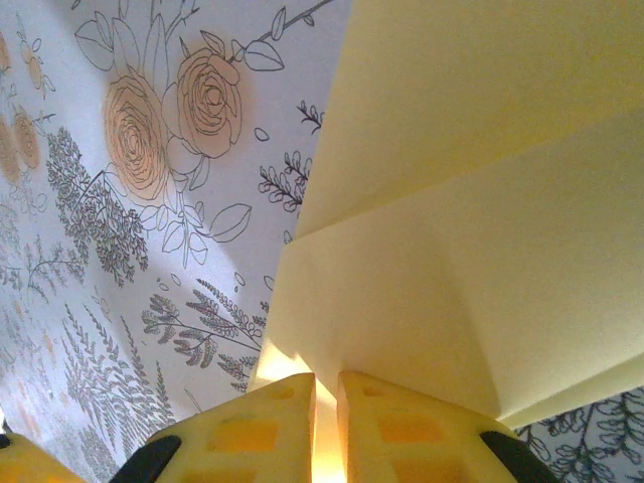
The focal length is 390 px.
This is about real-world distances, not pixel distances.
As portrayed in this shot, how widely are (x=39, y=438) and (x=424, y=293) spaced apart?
466 millimetres

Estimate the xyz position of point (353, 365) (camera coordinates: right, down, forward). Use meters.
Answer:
(0.006, 0.028, 0.088)

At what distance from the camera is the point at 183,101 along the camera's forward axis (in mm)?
104

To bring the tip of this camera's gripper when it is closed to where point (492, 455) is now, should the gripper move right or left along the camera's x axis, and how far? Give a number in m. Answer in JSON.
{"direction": "right", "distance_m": 0.023}

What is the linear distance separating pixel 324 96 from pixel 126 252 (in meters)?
0.111

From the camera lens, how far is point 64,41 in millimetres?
138

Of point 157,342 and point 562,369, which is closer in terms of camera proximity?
point 562,369

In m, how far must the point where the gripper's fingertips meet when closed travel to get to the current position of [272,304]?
0.026

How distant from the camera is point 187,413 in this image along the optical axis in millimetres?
152

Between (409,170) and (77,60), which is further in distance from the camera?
(77,60)

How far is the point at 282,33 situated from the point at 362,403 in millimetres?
74

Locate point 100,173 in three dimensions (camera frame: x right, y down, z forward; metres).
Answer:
(-0.085, -0.025, 0.147)

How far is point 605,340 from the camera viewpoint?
5.8 centimetres

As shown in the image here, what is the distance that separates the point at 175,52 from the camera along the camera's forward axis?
0.332 ft

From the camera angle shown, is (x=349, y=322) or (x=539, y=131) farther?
(x=349, y=322)

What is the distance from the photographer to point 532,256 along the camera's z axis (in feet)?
0.197

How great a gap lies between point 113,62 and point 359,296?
10.7cm

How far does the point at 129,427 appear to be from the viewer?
202 millimetres

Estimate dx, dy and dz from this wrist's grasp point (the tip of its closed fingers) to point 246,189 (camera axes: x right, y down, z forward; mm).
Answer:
(-21, -48, 4)

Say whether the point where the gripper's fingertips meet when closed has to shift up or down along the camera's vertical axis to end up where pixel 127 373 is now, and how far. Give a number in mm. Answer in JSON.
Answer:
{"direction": "down", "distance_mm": 27}

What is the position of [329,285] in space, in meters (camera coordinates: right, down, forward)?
(0.001, 0.010, 0.087)

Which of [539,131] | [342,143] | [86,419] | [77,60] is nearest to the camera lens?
[539,131]

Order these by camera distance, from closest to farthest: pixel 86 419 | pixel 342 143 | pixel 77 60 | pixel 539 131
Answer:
pixel 539 131 → pixel 342 143 → pixel 77 60 → pixel 86 419

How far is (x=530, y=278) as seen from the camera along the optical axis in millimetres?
61

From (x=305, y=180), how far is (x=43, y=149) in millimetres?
157

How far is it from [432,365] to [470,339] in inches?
0.41

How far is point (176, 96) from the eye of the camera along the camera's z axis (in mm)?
106
